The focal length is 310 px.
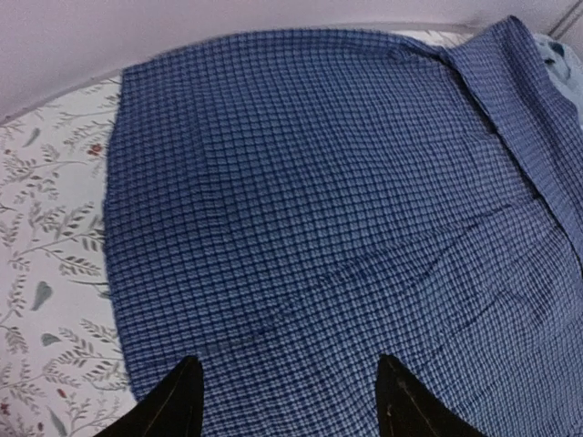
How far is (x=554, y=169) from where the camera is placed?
28.6cm

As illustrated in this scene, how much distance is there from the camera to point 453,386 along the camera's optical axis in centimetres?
21.5

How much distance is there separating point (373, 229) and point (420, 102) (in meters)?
0.16

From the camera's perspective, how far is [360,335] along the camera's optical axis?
224 mm

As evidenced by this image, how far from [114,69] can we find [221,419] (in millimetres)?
352

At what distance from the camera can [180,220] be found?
23.6 centimetres

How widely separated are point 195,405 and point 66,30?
32.9 centimetres

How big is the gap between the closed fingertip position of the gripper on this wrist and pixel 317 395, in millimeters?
143

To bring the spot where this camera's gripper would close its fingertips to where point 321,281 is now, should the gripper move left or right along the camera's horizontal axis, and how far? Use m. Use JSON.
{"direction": "right", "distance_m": 0.024}

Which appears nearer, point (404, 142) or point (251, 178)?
point (251, 178)

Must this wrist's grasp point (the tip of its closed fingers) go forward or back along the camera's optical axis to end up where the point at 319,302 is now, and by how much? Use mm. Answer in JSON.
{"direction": "forward", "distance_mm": 136}

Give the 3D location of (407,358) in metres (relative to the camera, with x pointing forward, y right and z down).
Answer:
(0.222, 0.097, 0.117)

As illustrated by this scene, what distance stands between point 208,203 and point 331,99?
152 mm

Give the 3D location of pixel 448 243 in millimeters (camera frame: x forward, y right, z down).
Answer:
(254, 144, 26)

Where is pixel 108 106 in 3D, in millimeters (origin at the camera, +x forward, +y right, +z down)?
(263, -181, -109)

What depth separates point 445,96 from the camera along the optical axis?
12.02 inches

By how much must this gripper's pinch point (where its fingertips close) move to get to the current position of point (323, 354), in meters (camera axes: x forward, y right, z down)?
(0.124, 0.026, 0.054)

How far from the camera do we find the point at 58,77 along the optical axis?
25.7 centimetres

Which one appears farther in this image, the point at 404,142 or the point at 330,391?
the point at 404,142

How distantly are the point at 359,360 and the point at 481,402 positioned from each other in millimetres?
138

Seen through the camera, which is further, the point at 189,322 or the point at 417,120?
the point at 417,120

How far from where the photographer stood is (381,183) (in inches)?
10.42

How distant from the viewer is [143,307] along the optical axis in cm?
21.5

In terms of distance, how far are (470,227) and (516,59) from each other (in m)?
0.28

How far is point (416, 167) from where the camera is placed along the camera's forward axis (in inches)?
10.78
